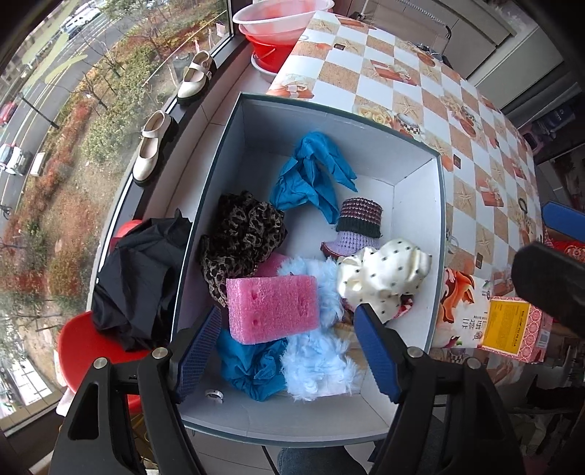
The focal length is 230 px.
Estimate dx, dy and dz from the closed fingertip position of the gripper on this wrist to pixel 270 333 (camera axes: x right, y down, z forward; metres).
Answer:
(-0.011, 0.022, 0.015)

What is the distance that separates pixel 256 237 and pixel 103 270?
0.419 m

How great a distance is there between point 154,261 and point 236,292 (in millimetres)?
333

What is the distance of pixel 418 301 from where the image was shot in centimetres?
18.2

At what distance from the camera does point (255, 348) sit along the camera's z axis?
183mm

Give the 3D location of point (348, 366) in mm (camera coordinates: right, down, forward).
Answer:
(52, 99, 166)

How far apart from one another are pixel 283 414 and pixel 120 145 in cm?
143.4

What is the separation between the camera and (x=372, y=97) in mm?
285

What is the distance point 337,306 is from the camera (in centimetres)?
18.6

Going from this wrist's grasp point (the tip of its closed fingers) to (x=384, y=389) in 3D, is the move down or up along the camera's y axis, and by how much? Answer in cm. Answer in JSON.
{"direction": "down", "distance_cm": 1.7}

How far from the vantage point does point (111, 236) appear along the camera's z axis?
0.565 metres

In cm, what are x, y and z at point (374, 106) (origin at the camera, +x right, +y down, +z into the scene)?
(13.9, -22.6, 28.3)

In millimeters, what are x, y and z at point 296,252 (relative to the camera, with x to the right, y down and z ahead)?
(11, 3, 245)

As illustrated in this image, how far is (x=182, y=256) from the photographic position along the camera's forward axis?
0.401 m

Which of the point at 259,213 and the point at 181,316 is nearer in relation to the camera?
the point at 181,316

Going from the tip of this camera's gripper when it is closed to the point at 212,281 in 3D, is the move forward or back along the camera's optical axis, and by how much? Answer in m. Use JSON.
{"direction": "forward", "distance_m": 0.020}

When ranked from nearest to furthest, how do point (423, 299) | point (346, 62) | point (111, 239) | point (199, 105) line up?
1. point (423, 299)
2. point (346, 62)
3. point (111, 239)
4. point (199, 105)

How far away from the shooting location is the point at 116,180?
868 mm

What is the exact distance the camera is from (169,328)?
0.392 metres

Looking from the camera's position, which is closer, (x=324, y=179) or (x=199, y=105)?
(x=324, y=179)

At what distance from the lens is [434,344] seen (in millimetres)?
187

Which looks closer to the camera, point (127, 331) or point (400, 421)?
point (400, 421)

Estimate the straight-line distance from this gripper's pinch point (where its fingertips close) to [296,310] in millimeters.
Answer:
30

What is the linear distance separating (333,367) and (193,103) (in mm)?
884

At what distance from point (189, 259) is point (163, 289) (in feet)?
0.967

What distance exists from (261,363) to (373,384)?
13.8 cm

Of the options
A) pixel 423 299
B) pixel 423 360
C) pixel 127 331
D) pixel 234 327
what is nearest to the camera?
pixel 423 360
